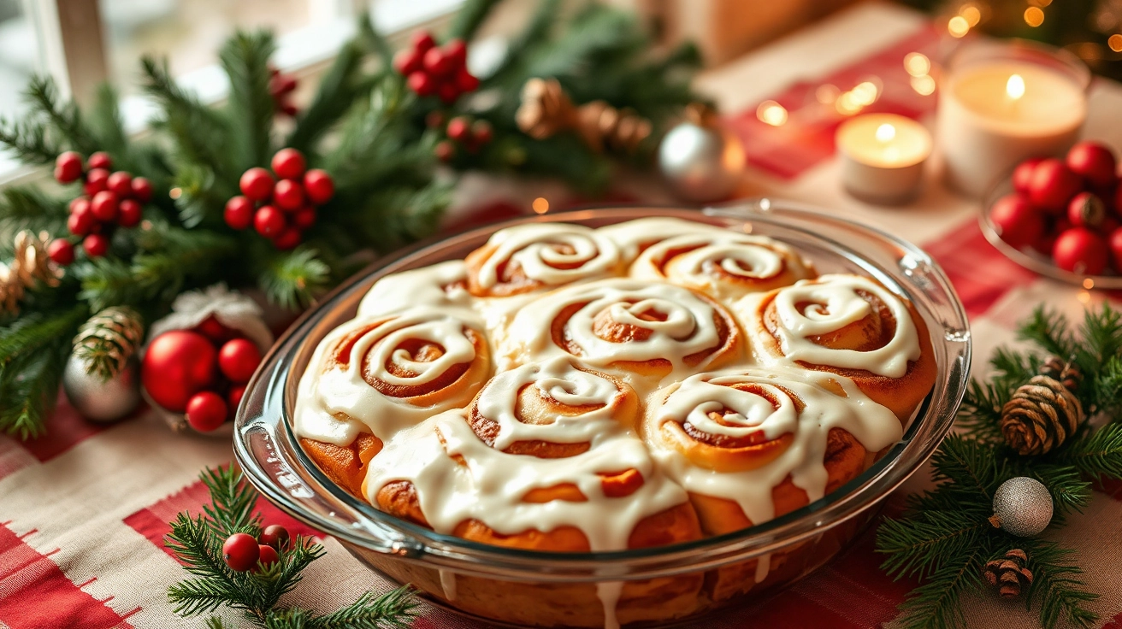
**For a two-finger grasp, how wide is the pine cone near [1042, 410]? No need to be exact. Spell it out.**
three centimetres

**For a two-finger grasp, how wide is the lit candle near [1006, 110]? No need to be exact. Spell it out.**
nine centimetres

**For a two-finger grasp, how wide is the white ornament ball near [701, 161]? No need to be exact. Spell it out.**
four centimetres

